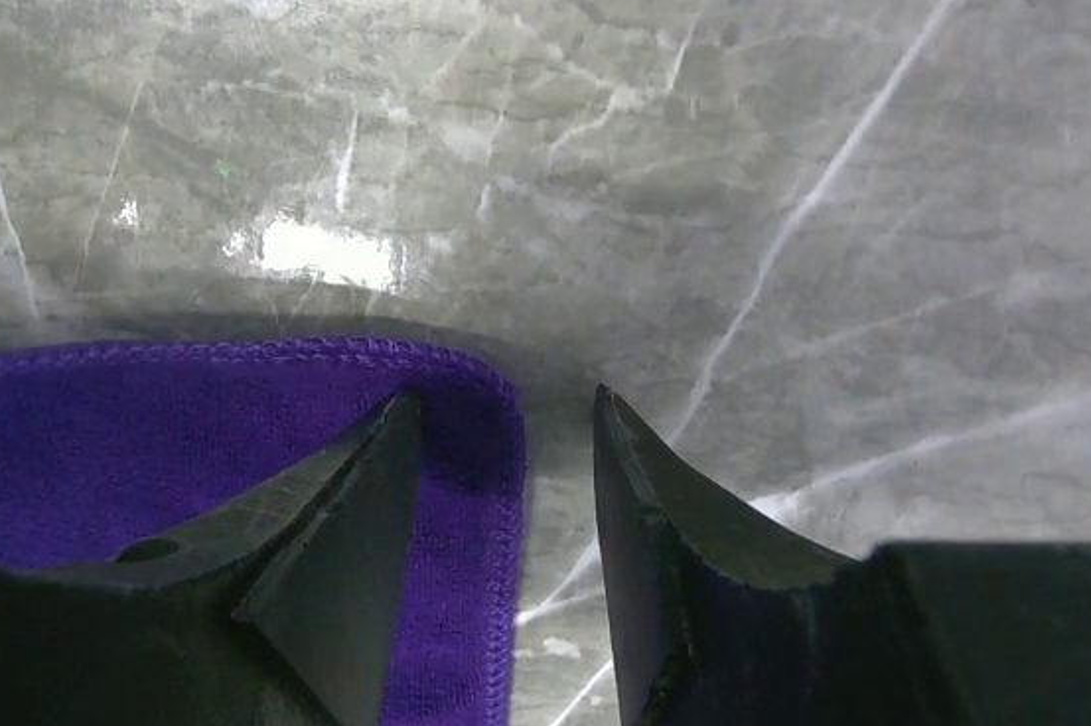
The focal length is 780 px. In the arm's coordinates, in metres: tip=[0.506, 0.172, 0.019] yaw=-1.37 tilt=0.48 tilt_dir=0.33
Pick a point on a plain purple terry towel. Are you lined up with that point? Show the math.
Plain purple terry towel: pixel (66, 452)
Where the gripper would land: (503, 406)
Offset right in the picture ≈ -0.090 m
Offset up in the picture ≈ -0.013 m
Picture right, in the arm's axes = (cos(yaw), sin(yaw)) = (cos(-1.37), sin(-1.37)) = (0.199, -0.980)
Picture up, in the arm's axes = (-sin(yaw), cos(yaw)) = (0.980, 0.199)
Move = offset right × picture right + offset up × picture up = -0.090 × (0.199, -0.980) + (-0.013) × (0.980, 0.199) = (-0.031, 0.086) m
Goal = tip + move = (0.506, 0.172) + (-0.031, 0.086) = (0.475, 0.258) m
Distance to move = √((-0.031)² + 0.086²) = 0.091 m
Lined up (within 0.02 m)? 0.091 ≥ 0.02, so no
